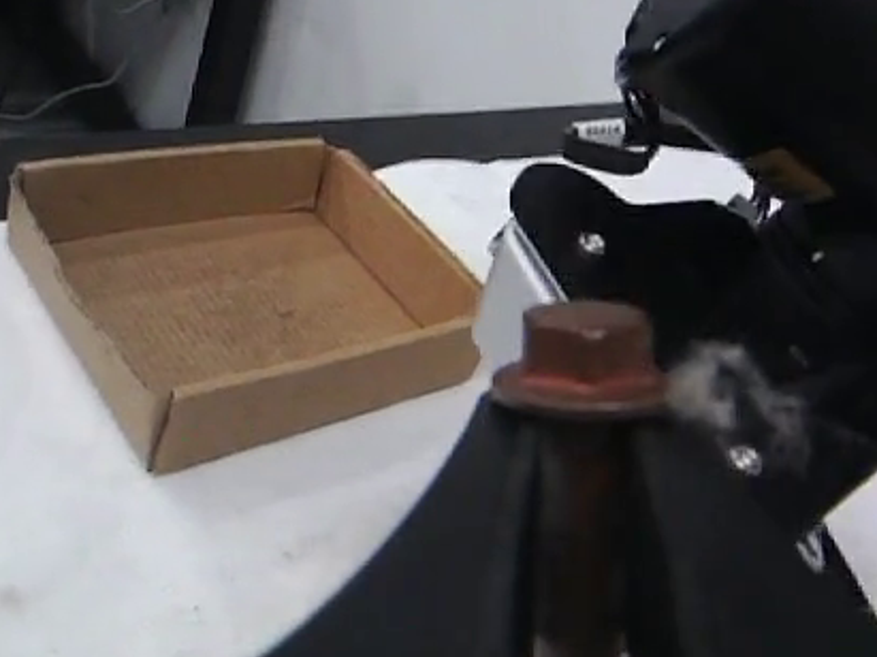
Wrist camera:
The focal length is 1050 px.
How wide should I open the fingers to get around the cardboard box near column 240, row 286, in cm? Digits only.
16.6
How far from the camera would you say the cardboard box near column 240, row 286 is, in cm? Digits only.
48.8
